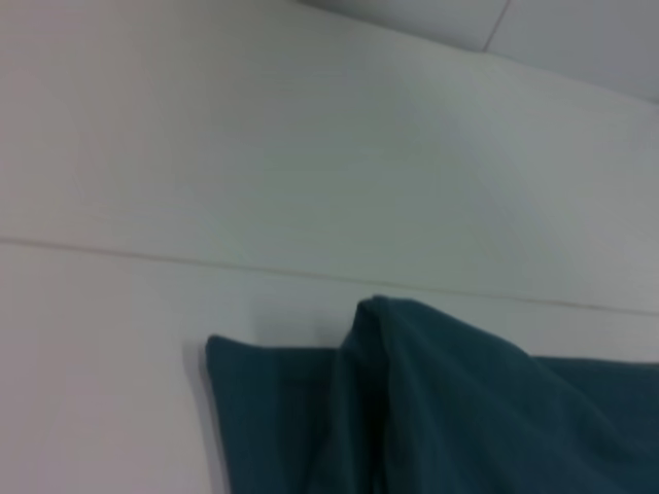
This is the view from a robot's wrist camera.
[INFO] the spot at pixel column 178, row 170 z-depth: 43 cm
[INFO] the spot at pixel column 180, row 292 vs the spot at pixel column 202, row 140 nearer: the spot at pixel column 180, row 292
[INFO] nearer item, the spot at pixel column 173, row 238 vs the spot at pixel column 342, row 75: the spot at pixel column 173, row 238
